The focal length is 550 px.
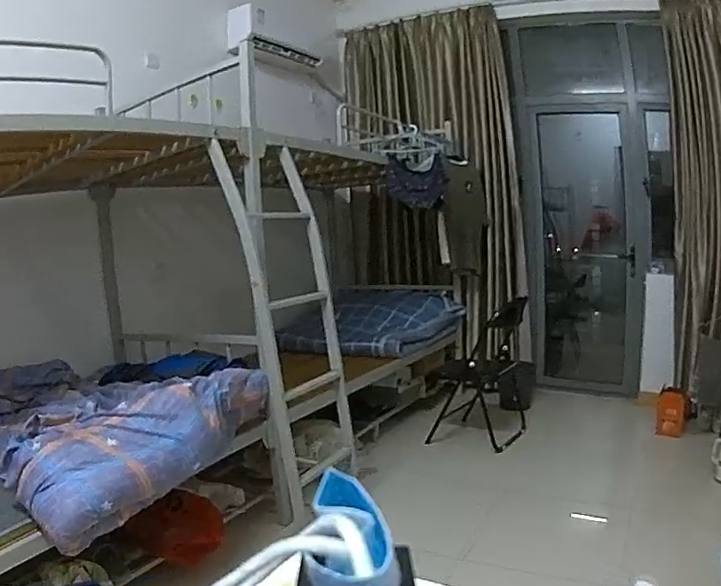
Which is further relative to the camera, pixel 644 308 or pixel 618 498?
pixel 644 308

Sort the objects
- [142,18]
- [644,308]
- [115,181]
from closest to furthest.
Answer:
1. [115,181]
2. [142,18]
3. [644,308]

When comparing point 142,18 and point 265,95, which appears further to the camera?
point 265,95

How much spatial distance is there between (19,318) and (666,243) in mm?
3622

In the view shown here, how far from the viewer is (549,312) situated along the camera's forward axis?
11.857 ft

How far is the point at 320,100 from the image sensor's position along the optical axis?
3864mm

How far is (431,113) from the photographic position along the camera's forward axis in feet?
12.125

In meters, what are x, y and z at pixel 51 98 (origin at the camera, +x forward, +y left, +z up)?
(2.175, 1.412, 1.002)

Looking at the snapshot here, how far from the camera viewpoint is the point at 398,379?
10.400 feet

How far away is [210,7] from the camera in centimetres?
296.1

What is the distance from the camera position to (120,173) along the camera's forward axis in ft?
6.991

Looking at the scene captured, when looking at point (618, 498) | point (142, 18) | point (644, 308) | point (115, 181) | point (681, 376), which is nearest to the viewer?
point (618, 498)

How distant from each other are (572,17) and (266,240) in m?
2.608

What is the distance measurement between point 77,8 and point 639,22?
3.334 m

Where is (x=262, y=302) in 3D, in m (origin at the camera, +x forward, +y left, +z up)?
(1.692, 0.305, -0.025)

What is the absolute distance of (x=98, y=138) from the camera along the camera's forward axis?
1.451m

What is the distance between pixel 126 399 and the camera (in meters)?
1.469

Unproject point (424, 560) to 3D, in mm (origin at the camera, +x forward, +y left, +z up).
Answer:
(1707, -228, -912)

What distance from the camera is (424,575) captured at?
1615mm

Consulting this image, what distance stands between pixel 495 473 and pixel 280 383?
1222 mm

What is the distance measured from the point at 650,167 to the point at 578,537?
250.8cm

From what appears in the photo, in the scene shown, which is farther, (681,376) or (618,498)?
(681,376)

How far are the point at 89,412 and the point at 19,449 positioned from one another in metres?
0.236
